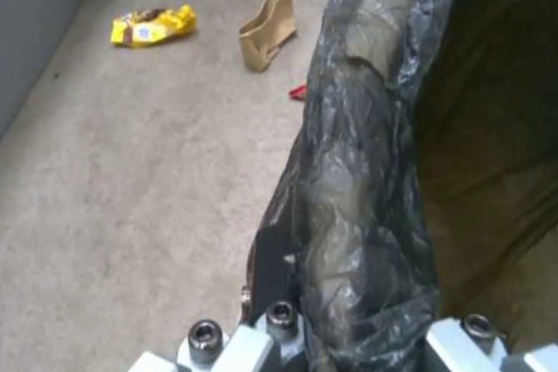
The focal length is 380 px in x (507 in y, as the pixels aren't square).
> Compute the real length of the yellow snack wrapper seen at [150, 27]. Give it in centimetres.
18.6
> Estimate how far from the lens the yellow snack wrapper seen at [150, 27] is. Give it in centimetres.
83.7
